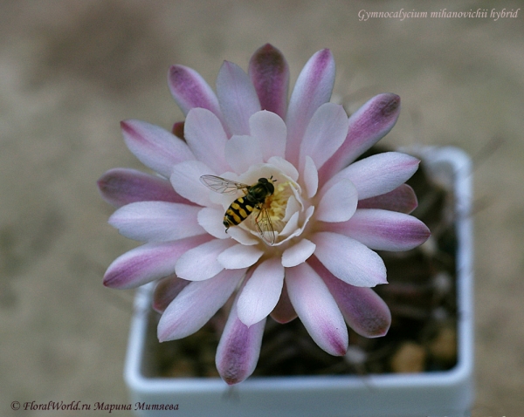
Along the viewing direction, how far away is the hoverfly?
Options: 5.2 inches | 3.0 inches
Answer: 5.2 inches
Along the viewing direction, how far away is the pink petal at (308,99)?
Options: 5.2 inches | 2.9 inches
Answer: 5.2 inches
Along the viewing direction, how far away is the flower?
Options: 13.2 inches | 21.0 inches | 8.3 inches | 5.2 inches
Answer: 5.2 inches
